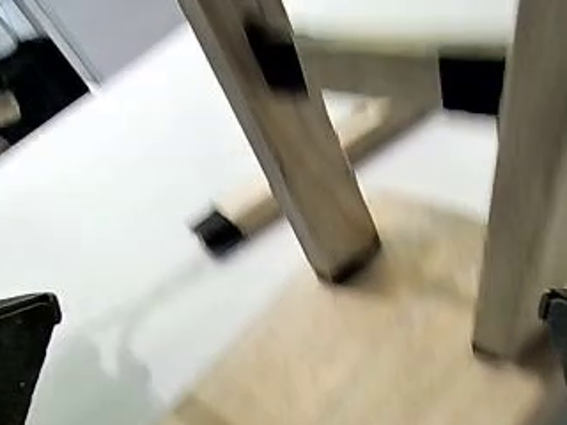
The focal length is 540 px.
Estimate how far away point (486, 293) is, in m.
0.176
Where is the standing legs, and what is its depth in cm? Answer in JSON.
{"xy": [256, 80], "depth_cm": 19.1}
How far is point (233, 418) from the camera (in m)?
0.230
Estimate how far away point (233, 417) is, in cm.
23.1
